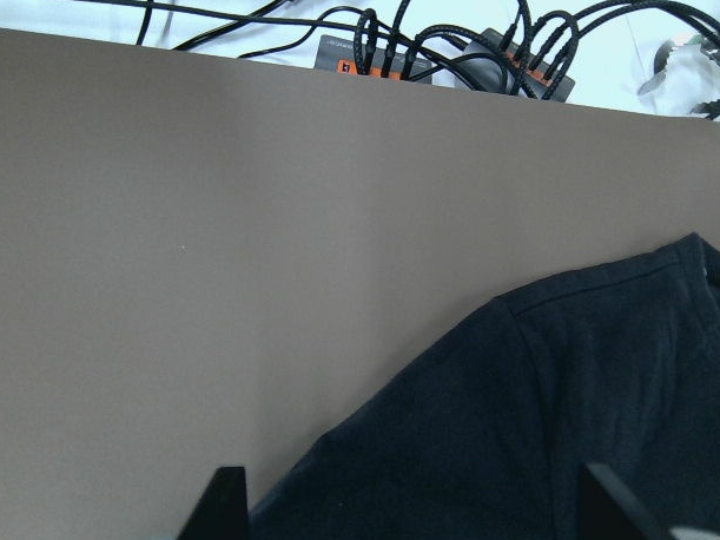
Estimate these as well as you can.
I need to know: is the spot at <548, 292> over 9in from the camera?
Yes
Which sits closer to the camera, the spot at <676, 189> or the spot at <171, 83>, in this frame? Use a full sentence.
Of the two, the spot at <676, 189> and the spot at <171, 83>, the one nearest the camera is the spot at <171, 83>.
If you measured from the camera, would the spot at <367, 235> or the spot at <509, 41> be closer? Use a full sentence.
In the depth comparison of the spot at <367, 235> and the spot at <509, 41>, the closer one is the spot at <367, 235>.
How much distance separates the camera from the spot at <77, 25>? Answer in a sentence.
The camera's distance to the spot at <77, 25> comes out to 16.7in.
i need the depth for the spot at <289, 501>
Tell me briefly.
From the lens, the spot at <289, 501> is about 9.3in away.
